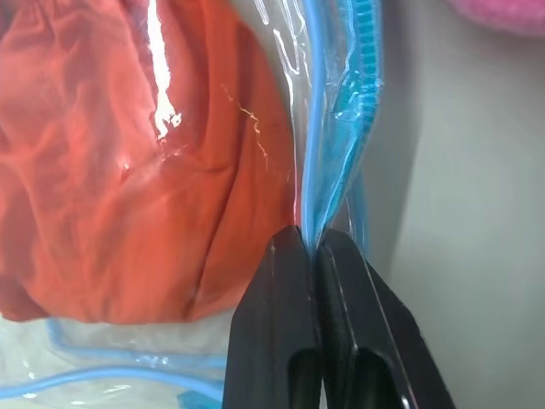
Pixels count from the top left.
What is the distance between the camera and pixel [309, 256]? Approximately 81 mm.
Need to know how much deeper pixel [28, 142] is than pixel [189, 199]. by 36 mm
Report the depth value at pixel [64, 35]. It's roughly 145 mm from the lens.
